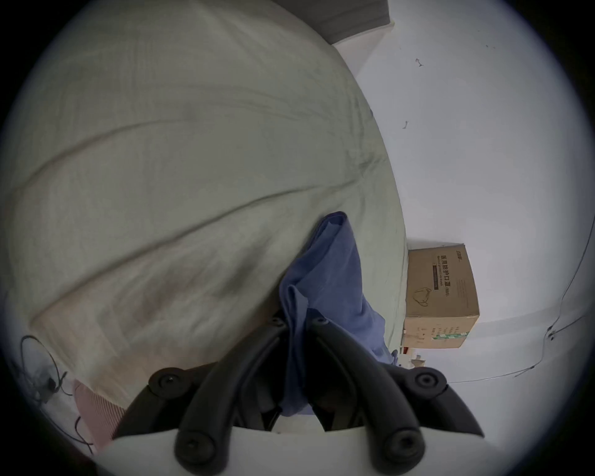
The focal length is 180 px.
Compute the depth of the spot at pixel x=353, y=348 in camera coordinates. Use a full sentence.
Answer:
The depth of the spot at pixel x=353, y=348 is 63 mm.
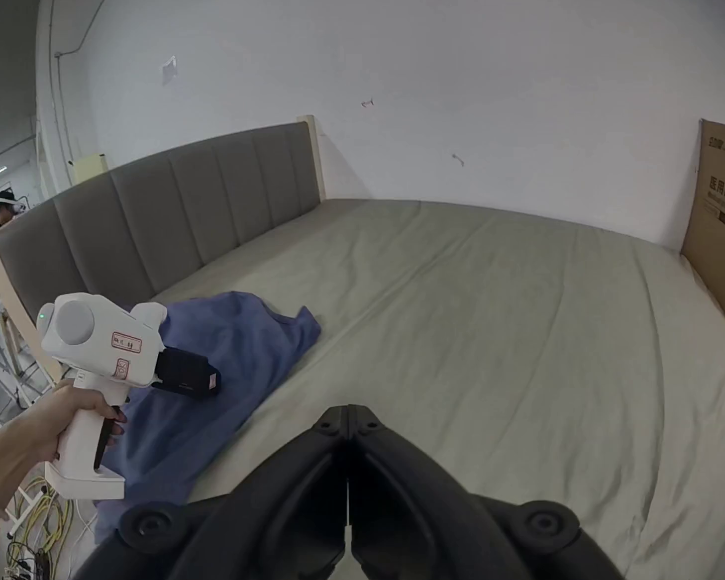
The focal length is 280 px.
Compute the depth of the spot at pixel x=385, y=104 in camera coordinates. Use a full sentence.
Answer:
The depth of the spot at pixel x=385, y=104 is 887 mm.
